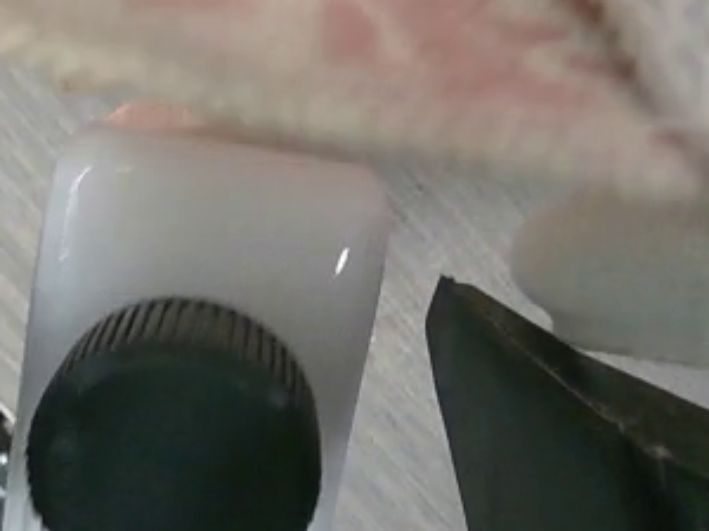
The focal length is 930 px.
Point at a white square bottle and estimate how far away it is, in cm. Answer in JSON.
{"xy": [194, 298], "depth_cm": 11.4}
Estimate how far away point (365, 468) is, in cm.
29.7
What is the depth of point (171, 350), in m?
0.104
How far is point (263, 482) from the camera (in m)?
0.104
